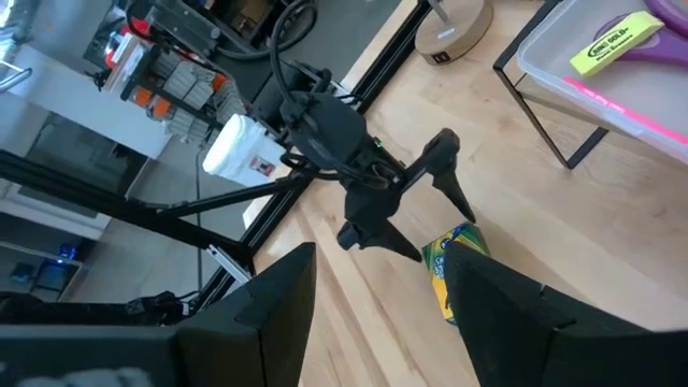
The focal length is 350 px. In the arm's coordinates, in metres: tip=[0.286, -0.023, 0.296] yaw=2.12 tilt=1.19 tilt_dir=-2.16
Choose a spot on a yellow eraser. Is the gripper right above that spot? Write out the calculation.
Yellow eraser: at (641, 25)
Going straight down, the gripper lands at: (632, 376)
Offset right in the image ~ 0.116 m
Offset up in the image ~ 0.175 m
Image right, in the arm's axes = (cos(yaw), sin(yaw)) = (cos(2.12), sin(2.12)) = (-0.522, 0.853)
Image up, in the arm's axes = (-sin(yaw), cos(yaw)) = (-0.853, -0.522)
Move = offset right * image right + offset up * image up = 0.116 * (-0.522, 0.853) + 0.175 * (-0.853, -0.522) = (-0.210, 0.008) m
Target = tip + move = (0.286, -0.023) + (-0.210, 0.008) = (0.076, -0.015) m
Distance to move = sqrt((-0.210)**2 + 0.008**2) = 0.210 m
Lined up (within 0.02 m)? 0.210 >= 0.02, so no
